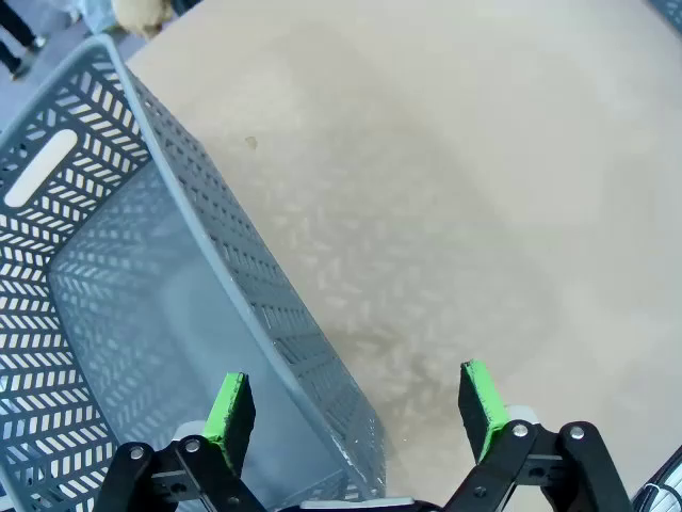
How far back from the lens is the surface at x=600, y=91? Answer in cm. Return JSON.
=> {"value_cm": 24.1}
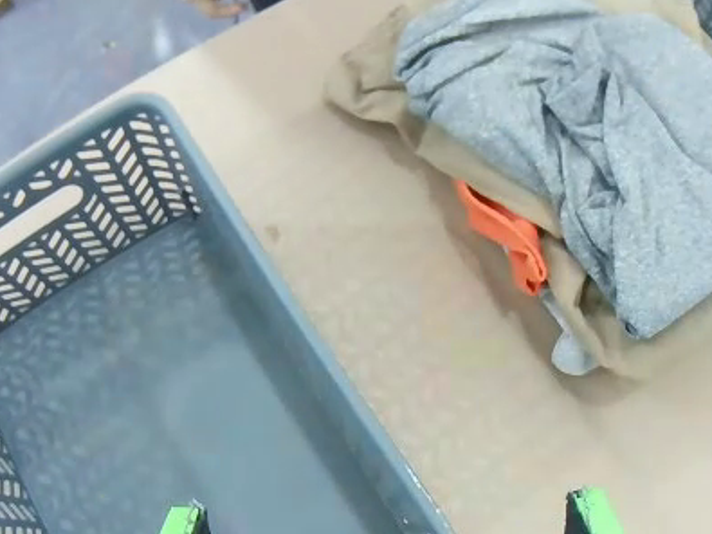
How far back from the lens is the surface at x=402, y=313? Answer in cm. Return JSON.
=> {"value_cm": 42.5}
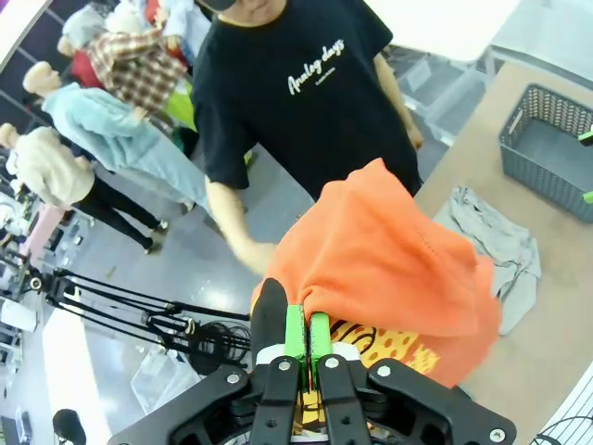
How far back from the lens is the surface at x=249, y=298? Answer in cm. Return JSON.
=> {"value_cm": 208.2}
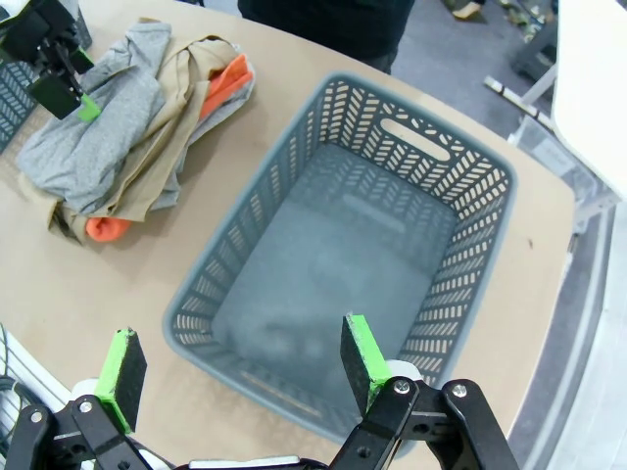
How far back from the lens is the surface at x=427, y=55? Answer in cm. Return JSON.
=> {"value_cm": 166.2}
